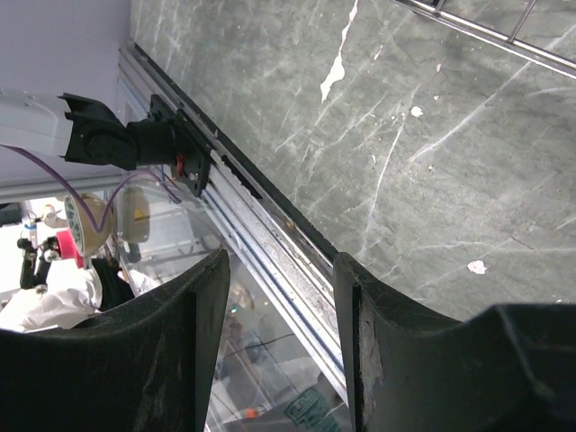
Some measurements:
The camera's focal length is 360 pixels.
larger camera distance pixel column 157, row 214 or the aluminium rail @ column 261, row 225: pixel column 157, row 214
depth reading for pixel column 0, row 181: 26.8 inches
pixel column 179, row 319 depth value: 3.2 inches
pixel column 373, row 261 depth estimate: 11.1 inches
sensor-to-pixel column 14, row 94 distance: 15.0 inches
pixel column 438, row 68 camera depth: 8.5 inches
